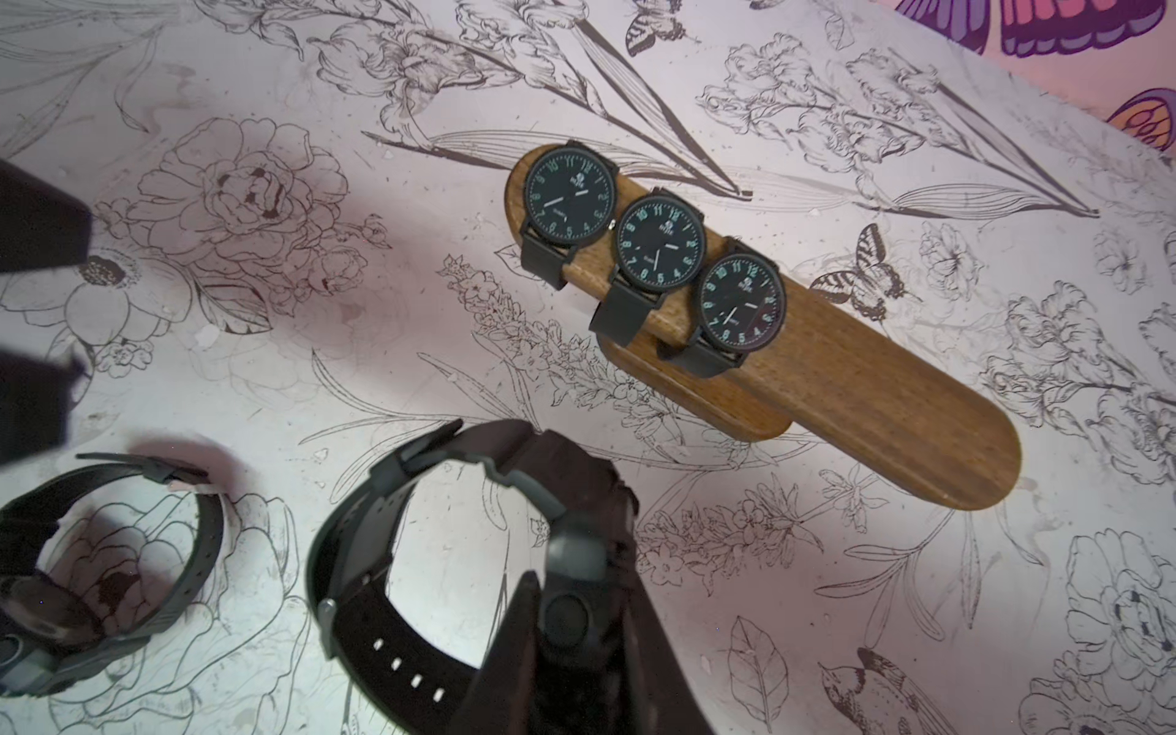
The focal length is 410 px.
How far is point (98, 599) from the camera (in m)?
0.19
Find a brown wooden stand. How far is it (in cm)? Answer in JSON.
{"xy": [830, 376], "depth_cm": 18.0}
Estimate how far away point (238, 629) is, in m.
0.19
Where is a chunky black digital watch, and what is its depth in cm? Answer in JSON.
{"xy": [577, 672], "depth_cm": 7.3}
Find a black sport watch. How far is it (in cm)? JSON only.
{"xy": [569, 190], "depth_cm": 17.7}
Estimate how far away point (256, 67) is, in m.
0.27
